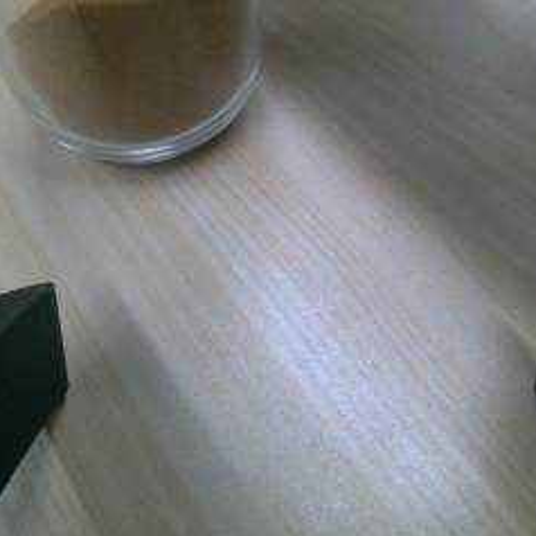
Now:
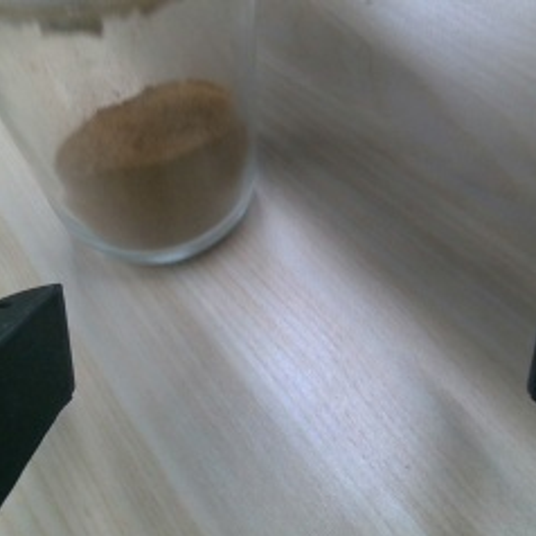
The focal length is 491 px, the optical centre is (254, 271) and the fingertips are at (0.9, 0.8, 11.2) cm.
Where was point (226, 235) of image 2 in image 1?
[218, 133]
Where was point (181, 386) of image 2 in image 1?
[160, 304]
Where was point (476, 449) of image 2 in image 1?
[510, 387]
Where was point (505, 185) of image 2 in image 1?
out of view
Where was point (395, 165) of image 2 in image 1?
[421, 68]
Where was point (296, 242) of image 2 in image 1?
[303, 147]
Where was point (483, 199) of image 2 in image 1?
[524, 108]
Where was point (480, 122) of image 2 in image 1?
[523, 25]
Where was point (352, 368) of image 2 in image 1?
[365, 290]
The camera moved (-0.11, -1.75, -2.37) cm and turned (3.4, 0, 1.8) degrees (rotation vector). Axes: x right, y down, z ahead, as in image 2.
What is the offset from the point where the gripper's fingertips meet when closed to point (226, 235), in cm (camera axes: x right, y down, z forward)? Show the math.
Same point in image 1: (218, 133)
Lens distortion: small
With the camera's turn undone = (218, 133) rotated by (-3.4, 0, -1.8) degrees = (215, 165)
Parallax in y = 165 - 235 = -70 px
Pixels from centre = 165 - 271 = -106 px
Depth = (focal length × move down - pixels from centre × move ahead) / parallax = (491 × (-1.75) - (-106) × (-2.37)) / (-70) = (-859.25 - 251.22) / (-70) = -1110.47 / (-70) = 15.9 cm
Right of the camera = (x - centre x) × depth / focal length = (226 - 254) × 15.9 / 491 = -0.9 cm
Down from the camera = (y - centre y) × depth / focal length = (235 - 271) × 15.9 / 491 = -1.2 cm
From the fingertips = (right, down, depth) - fingertips = (-0.9, -1.2, 15.9) - (0.9, 0.8, 11.2) = (-1.8, -2.0, 4.7) cm
Is that point where the fingertips would close? no
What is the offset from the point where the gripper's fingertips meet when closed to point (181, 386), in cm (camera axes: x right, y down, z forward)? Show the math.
Same point in image 1: (160, 304)
Lens distortion: small
With the camera's turn undone = (160, 304) rotated by (-3.4, 0, -1.8) degrees = (161, 336)
Parallax in y = 336 - 386 = -50 px
Pixels from centre = 336 - 271 = 65 px
Depth = (focal length × move down - pixels from centre × move ahead) / parallax = (491 × (-1.75) - 65 × (-2.37)) / (-50) = (-859.25 - (-154.05)) / (-50) = -705.2 / (-50) = 14.1 cm
Right of the camera = (x - centre x) × depth / focal length = (181 - 254) × 14.1 / 491 = -2.1 cm
Down from the camera = (y - centre y) × depth / focal length = (386 - 271) × 14.1 / 491 = 3.3 cm
From the fingertips = (right, down, depth) - fingertips = (-2.1, 3.3, 14.1) - (0.9, 0.8, 11.2) = (-3.0, 2.5, 2.9) cm
Is that point where the fingertips would close? no
